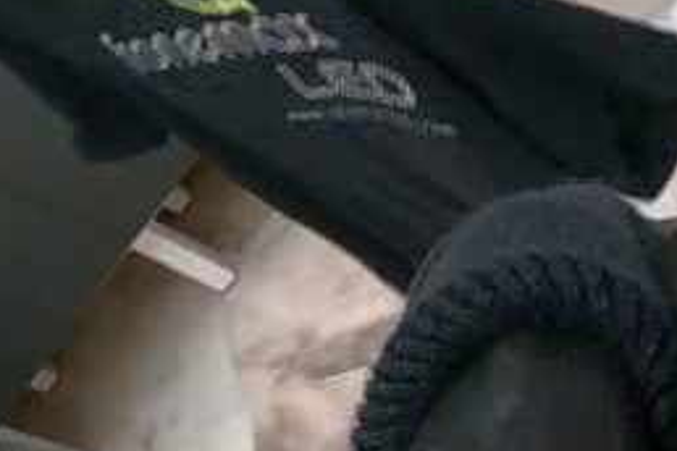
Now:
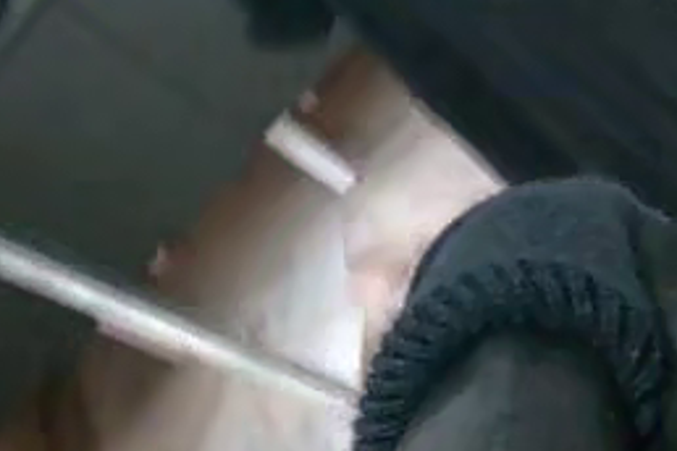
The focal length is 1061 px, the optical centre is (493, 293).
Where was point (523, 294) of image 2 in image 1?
on the gripper
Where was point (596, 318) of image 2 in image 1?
on the gripper
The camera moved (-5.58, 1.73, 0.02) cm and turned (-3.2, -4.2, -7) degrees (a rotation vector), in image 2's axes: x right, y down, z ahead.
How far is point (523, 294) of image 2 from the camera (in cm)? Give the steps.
In image 1: it moves with the camera, so can't triangulate
Depth ≈ 7.1 cm
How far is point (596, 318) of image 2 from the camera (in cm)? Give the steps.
In image 1: it moves with the camera, so can't triangulate
Depth ≈ 7.0 cm
